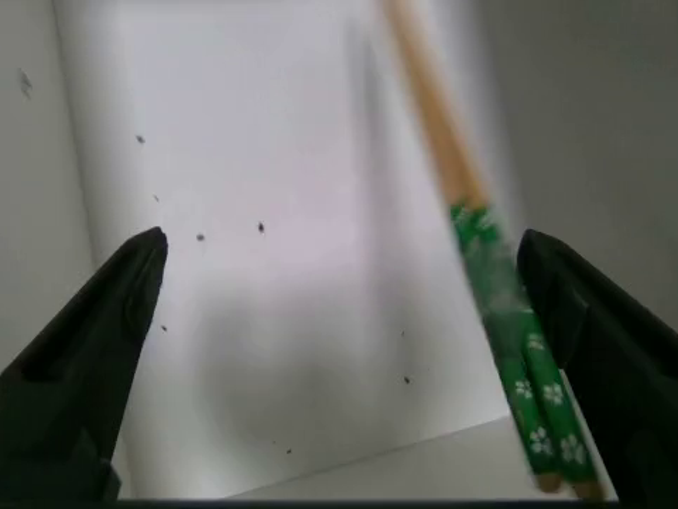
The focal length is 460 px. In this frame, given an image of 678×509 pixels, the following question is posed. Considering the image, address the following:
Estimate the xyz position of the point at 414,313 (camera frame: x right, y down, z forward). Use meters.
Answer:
(0.041, 0.033, 0.262)

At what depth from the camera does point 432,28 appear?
0.927 ft

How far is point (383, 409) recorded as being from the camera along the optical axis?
0.251m

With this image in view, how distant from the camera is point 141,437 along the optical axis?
9.02 inches

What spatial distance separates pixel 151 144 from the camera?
0.792ft

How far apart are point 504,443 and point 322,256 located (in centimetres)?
13.5

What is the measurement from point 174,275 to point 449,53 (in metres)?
0.208

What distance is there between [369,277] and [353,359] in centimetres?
4.6

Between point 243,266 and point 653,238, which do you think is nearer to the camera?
point 243,266

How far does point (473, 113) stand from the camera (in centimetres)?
28.3

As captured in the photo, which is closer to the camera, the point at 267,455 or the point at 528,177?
the point at 267,455

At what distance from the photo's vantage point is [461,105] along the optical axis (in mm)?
282

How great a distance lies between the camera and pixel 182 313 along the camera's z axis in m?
0.237

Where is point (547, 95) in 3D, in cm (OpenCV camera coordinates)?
(12.8, -9.9, 29.3)

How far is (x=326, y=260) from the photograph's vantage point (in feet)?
0.835

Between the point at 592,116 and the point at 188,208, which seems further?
the point at 592,116

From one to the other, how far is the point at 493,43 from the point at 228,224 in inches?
7.76

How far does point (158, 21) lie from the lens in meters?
0.247

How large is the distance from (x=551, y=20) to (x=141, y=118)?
10.10 inches

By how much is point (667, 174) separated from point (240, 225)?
0.873ft

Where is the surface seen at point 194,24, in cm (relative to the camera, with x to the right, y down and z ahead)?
(-8.1, -12.7, 25.1)
